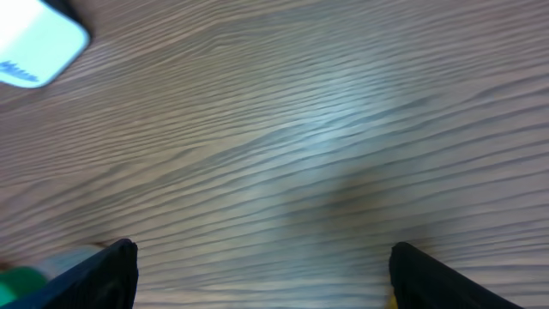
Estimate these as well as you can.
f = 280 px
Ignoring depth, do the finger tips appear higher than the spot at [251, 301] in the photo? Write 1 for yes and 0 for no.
1

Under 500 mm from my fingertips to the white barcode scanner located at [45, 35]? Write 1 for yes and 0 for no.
1

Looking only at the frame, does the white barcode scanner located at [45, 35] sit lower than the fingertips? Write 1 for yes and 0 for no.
0

